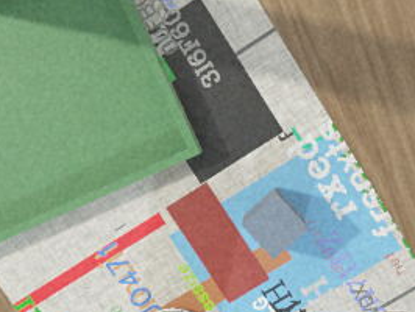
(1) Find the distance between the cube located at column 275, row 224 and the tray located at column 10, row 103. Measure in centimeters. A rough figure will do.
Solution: 25cm
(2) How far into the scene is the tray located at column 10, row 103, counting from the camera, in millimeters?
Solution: 429mm
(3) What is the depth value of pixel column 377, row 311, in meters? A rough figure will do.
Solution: 0.41m
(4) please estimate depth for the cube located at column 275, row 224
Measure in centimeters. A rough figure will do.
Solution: 38cm
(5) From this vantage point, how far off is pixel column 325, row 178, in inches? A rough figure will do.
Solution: 16in
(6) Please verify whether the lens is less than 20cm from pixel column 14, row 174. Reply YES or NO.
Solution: NO
